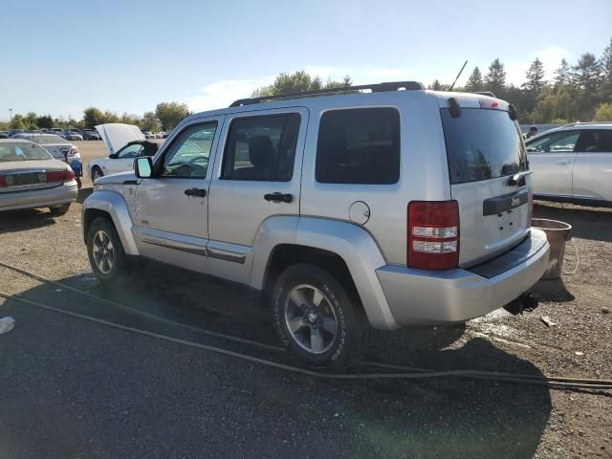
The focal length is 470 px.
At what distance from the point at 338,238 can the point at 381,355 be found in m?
1.28

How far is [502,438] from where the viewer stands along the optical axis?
8.93 ft

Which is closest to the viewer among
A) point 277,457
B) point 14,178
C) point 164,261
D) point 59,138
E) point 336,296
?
point 277,457

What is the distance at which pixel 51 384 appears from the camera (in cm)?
337

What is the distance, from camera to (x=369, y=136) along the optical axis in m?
3.10

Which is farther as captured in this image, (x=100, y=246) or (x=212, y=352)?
(x=100, y=246)

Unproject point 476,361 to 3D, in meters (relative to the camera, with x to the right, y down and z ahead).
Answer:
(1.33, 1.03, 3.63)

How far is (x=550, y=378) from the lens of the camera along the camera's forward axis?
132 inches

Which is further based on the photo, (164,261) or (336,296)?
(164,261)

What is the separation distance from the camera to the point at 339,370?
3.38 m

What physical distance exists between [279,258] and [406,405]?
4.60ft

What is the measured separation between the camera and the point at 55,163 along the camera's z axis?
31.2ft

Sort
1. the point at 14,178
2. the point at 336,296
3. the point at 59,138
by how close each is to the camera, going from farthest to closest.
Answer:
the point at 59,138, the point at 14,178, the point at 336,296

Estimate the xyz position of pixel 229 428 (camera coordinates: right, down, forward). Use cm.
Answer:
(-47, 122, 285)

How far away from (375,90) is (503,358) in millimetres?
2304

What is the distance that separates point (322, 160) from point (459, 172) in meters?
0.93

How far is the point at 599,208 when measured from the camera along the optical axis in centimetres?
988

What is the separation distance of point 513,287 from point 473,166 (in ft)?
2.84

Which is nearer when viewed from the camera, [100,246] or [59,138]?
[100,246]

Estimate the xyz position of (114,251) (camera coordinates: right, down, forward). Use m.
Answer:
(-2.17, 0.25, 5.26)

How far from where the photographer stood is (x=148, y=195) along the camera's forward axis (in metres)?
4.73

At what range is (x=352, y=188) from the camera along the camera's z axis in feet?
10.1

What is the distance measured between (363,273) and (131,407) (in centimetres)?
178
